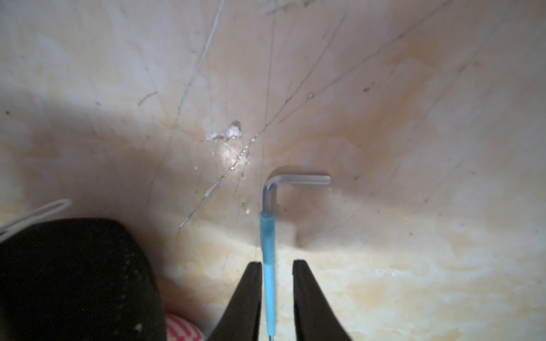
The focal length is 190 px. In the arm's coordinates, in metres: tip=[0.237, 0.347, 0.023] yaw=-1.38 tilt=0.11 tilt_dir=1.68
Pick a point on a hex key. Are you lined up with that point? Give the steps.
Hex key: pixel (266, 233)
Going straight down, the gripper lands at: (277, 253)
Error right in the image ≈ -0.005 m
Error up in the image ≈ 0.017 m
Image right, in the arm's axes = (cos(yaw), sin(yaw)) = (cos(-1.38), sin(-1.38)) = (0.190, -0.982)
Image up, in the arm's axes = (-sin(yaw), cos(yaw)) = (0.982, 0.190)
Move = error right · image right + error up · image up = -0.005 · (0.190, -0.982) + 0.017 · (0.982, 0.190) = (0.016, 0.008) m
Goal = tip + move = (0.237, 0.347) + (0.016, 0.008) = (0.253, 0.355) m
Distance to move = √(0.016² + 0.008²) = 0.018 m
Lined up (within 0.02 m)? 0.018 < 0.02, so yes
